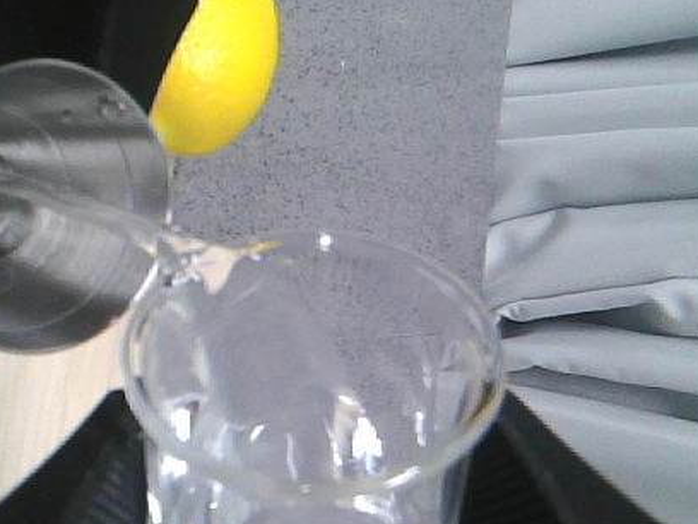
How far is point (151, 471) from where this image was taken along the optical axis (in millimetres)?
108

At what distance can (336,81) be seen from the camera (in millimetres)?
462

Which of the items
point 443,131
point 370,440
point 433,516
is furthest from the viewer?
point 443,131

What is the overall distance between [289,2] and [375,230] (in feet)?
0.483

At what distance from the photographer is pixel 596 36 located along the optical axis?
59.1 centimetres

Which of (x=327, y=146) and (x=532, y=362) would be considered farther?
(x=532, y=362)

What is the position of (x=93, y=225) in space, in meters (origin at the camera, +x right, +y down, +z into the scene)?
(-0.043, -0.006, 0.138)

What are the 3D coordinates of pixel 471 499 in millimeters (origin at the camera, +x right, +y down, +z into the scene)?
(16, 31, 113)

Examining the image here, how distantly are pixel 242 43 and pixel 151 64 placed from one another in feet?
0.472

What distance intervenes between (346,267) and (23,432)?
224 millimetres

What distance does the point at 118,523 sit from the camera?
0.322 ft

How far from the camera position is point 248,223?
16.33 inches

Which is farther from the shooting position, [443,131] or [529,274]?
[529,274]

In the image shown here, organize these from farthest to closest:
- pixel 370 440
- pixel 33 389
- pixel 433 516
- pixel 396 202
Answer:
pixel 396 202 → pixel 33 389 → pixel 370 440 → pixel 433 516

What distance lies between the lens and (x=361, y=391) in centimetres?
13.4

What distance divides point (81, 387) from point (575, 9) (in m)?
0.443

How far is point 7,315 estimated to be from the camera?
127 mm

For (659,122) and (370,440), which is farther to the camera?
(659,122)

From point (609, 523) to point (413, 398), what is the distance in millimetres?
47

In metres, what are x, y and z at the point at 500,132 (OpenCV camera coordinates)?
(0.112, -0.096, 0.620)

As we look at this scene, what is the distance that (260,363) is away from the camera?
12.9 centimetres

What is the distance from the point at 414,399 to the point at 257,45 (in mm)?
193

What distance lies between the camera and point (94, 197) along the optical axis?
0.141 metres
